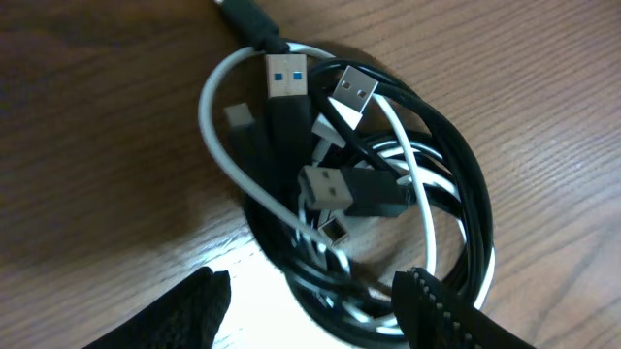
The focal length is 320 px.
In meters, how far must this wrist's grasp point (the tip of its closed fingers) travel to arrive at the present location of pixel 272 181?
0.03

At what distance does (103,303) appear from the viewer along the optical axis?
4.16 inches

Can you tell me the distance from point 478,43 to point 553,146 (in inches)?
2.99

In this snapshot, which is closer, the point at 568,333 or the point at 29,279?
the point at 29,279

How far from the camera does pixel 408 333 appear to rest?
94 mm

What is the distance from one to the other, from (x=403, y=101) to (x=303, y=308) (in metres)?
0.09

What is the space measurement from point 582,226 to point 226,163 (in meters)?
0.21

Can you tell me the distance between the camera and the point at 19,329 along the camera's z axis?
0.10 m

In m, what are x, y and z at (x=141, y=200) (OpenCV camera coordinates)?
(-0.057, 0.008, 0.104)

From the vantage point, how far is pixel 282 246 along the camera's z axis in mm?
109

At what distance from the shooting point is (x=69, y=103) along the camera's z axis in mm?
93

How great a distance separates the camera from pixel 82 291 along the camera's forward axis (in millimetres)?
103

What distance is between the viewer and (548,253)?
18.2cm

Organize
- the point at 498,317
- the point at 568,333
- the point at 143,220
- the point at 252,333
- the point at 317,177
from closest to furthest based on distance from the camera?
the point at 317,177
the point at 143,220
the point at 252,333
the point at 498,317
the point at 568,333

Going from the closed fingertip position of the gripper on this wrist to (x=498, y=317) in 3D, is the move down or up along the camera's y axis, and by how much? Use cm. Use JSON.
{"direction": "down", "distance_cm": 4.7}

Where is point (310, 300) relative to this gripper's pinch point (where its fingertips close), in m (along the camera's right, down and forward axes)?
(0.000, 0.014, 0.025)

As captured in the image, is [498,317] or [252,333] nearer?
[252,333]

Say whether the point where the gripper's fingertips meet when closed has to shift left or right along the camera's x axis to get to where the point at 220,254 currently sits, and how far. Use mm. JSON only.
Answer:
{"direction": "left", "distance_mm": 33}

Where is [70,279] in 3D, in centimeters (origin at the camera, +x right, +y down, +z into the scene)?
(-7.9, 3.4, 10.1)

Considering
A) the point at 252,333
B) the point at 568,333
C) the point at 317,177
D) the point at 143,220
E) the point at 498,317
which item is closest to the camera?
the point at 317,177

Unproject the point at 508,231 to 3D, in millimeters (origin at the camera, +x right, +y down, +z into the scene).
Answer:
(105, 30, 167)

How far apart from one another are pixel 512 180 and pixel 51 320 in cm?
20.3

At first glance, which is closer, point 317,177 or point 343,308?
point 317,177

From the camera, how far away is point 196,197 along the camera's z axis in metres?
0.11

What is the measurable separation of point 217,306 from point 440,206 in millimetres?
95

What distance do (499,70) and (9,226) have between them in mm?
196

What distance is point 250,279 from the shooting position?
4.81 inches
